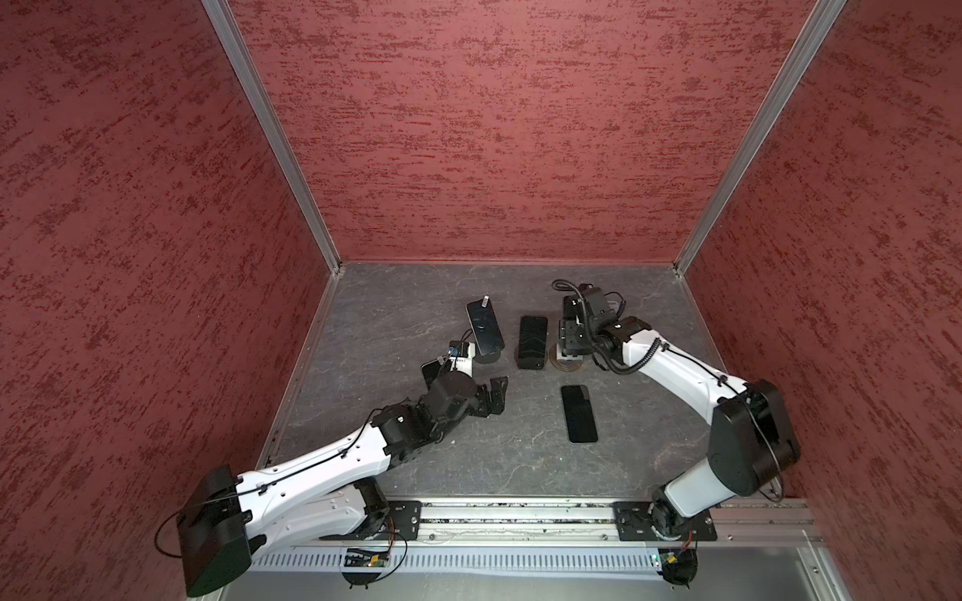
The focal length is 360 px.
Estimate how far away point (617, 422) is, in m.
0.89
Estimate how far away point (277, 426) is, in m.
0.93
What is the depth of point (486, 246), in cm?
121.4
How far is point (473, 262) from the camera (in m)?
1.27
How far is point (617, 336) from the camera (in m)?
0.62
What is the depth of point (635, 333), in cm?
61.9
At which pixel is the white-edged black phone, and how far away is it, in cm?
(580, 421), 88.6 cm
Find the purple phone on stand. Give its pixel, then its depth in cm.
(484, 321), 96.2 cm
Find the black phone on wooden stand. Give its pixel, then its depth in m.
(532, 331), 0.921 m
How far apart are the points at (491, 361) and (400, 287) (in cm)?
40.1
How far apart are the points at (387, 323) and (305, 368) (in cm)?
25.0
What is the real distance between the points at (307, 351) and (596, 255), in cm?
97.1
